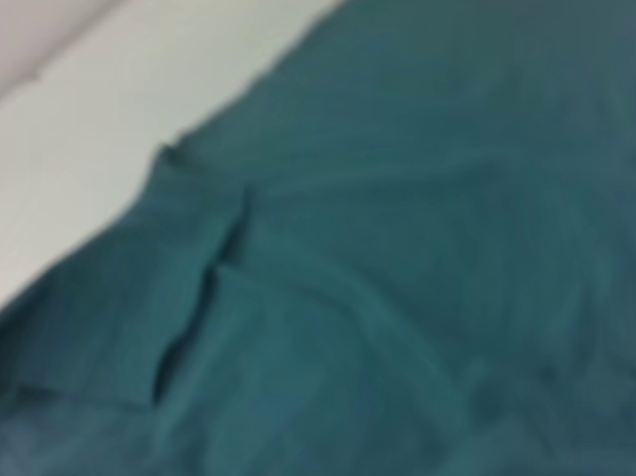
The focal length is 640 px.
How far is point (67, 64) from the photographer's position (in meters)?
0.796

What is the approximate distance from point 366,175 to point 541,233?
0.136 metres

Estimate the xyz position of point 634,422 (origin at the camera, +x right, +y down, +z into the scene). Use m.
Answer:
(0.139, 0.081, 0.284)

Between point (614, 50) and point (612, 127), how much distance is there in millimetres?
87

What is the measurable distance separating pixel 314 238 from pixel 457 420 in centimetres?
16.7

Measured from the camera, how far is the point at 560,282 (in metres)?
0.347

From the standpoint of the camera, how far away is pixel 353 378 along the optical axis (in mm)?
348

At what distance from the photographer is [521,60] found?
0.495 m

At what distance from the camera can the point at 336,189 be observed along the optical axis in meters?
0.461

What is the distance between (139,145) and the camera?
604 millimetres

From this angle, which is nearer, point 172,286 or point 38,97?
point 172,286

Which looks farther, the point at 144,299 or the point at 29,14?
the point at 29,14

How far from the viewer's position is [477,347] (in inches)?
13.18

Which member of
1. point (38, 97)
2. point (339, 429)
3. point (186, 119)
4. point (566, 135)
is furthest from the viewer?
point (38, 97)

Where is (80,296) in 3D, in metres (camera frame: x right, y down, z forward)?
(-0.171, 0.042, 0.464)

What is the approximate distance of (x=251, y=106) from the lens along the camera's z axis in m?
0.581

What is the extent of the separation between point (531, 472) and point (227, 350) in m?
0.187

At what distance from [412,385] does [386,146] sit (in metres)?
0.205

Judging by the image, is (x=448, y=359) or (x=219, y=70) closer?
(x=448, y=359)

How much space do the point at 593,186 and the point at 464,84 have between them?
15.1 centimetres

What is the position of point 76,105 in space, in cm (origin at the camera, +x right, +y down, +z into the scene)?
(-26.4, -14.6, 70.8)

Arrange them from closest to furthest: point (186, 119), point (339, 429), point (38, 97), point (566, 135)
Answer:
point (339, 429) < point (566, 135) < point (186, 119) < point (38, 97)

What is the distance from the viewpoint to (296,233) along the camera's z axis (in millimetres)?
442
